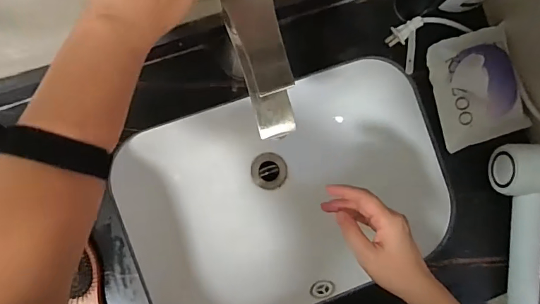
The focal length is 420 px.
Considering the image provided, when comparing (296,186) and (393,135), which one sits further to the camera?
(296,186)

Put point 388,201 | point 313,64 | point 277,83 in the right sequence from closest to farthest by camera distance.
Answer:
point 277,83 → point 313,64 → point 388,201

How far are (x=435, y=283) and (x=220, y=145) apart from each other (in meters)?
0.391

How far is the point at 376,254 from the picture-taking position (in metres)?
0.433

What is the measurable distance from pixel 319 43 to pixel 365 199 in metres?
0.243

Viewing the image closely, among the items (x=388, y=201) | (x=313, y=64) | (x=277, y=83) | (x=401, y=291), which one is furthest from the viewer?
(x=388, y=201)

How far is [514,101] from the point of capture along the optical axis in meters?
0.571

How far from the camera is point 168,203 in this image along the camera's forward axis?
0.634 m

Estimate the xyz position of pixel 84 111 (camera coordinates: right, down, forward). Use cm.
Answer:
(-12.9, -2.8, 29.6)

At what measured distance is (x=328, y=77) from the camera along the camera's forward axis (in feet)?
2.203

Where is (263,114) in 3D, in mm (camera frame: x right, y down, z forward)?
(-6, -36, 410)

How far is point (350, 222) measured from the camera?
45.6 cm

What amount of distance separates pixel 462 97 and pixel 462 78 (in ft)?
0.078

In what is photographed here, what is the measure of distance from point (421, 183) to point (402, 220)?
198 mm

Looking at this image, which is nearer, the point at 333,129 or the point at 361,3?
the point at 361,3

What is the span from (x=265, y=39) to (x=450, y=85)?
30.3 centimetres

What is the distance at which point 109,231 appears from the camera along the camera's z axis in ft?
1.718

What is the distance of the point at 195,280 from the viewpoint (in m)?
0.630

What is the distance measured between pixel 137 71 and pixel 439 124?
40.4cm

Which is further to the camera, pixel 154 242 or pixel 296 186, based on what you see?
pixel 296 186

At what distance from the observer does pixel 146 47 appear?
13.66 inches

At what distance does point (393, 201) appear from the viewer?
0.646m

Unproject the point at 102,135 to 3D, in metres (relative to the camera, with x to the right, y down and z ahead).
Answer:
(-0.121, -0.012, 0.307)
